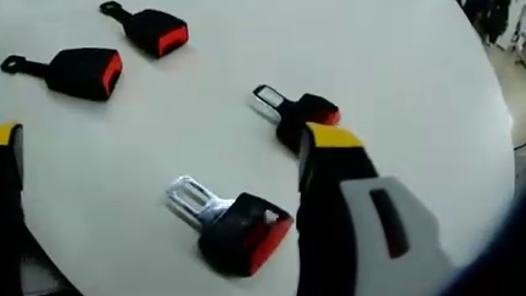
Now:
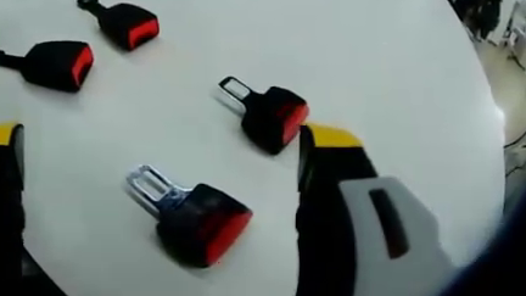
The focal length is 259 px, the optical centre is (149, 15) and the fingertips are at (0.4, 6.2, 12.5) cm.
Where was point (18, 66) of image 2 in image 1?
[41, 73]
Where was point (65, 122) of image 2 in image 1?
[95, 132]
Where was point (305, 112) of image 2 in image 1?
[336, 118]
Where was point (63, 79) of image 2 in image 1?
[92, 88]
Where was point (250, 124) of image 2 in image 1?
[285, 132]
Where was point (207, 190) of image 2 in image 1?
[250, 199]
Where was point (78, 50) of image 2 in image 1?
[108, 58]
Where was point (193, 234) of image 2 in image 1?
[237, 245]
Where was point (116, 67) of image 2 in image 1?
[145, 75]
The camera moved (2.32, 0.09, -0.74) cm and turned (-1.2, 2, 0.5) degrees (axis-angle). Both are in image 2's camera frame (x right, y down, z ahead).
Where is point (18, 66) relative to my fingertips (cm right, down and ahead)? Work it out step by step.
Match in image 1: (41, 73)
Lens distortion: too large to triangulate
Depth ≈ 27.0 cm
Right of the camera ≈ -15.2 cm
Down from the camera ≈ 5.9 cm
From the fingertips = (right, down, depth) - fingertips = (-15.2, 5.9, 27.0) - (0.4, 6.2, 12.5) = (-15.6, -0.3, 14.5) cm
Is that point where the fingertips would close? no
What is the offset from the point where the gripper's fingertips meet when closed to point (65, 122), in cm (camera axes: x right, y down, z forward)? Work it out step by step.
Match in image 1: (95, 132)
Lens distortion: too large to triangulate
Depth ≈ 21.5 cm
Right of the camera ≈ -7.8 cm
Down from the camera ≈ 9.8 cm
From the fingertips = (right, down, depth) - fingertips = (-7.8, 9.8, 21.5) - (0.4, 6.2, 12.5) = (-8.2, 3.6, 9.0) cm
Is that point where the fingertips would close? no
